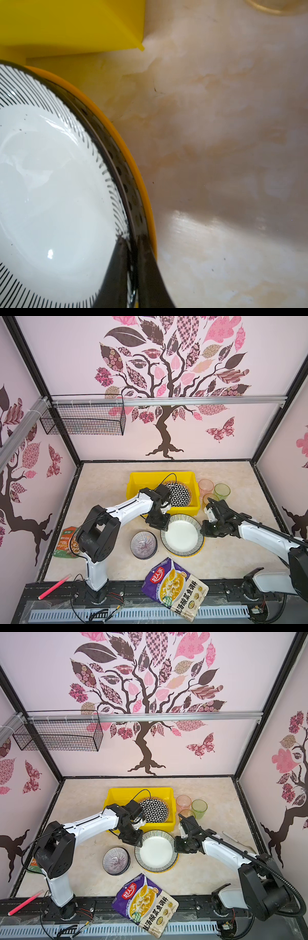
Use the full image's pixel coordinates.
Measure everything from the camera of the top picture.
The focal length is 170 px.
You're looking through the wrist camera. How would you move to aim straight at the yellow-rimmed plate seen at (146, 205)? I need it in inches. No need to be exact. right by 0 inches, then up by 1 inch
